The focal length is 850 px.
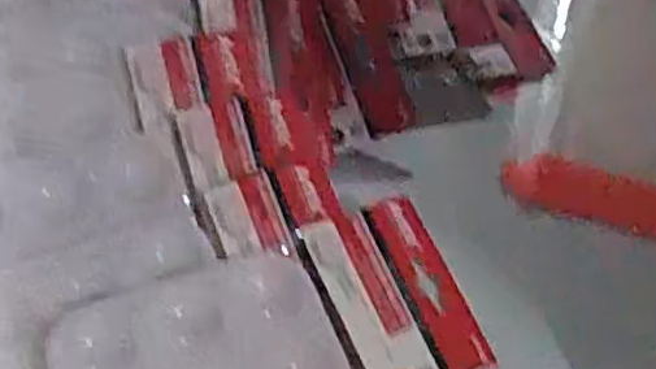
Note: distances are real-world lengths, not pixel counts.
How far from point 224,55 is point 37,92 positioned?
96 millimetres

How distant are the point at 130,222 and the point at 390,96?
20.6cm

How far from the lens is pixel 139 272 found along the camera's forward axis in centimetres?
40.0

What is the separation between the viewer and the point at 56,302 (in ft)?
1.278

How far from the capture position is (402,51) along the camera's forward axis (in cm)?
53.7

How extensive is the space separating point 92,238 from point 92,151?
5.0cm

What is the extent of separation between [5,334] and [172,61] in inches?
6.36

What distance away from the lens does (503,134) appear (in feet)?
1.668

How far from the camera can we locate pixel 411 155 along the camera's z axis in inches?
19.51

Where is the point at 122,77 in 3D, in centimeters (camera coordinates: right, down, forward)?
(-10.6, -5.5, 45.0)

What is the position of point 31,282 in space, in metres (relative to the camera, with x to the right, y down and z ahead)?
(-0.136, 0.045, 0.393)

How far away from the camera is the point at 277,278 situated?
409 millimetres

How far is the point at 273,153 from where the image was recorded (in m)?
0.445

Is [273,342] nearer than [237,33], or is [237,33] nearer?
[273,342]

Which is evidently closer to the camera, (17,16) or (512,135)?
(17,16)

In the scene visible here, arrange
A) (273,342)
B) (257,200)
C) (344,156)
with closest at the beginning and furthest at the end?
(273,342) → (257,200) → (344,156)

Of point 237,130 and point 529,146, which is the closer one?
point 237,130

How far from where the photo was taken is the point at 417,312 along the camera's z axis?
1.353 ft

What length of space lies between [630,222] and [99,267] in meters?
0.292

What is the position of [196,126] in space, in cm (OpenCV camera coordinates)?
(-6.8, -3.0, 44.5)

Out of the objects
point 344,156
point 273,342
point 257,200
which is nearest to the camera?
point 273,342

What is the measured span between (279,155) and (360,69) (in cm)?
12.0

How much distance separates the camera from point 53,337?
1.259ft
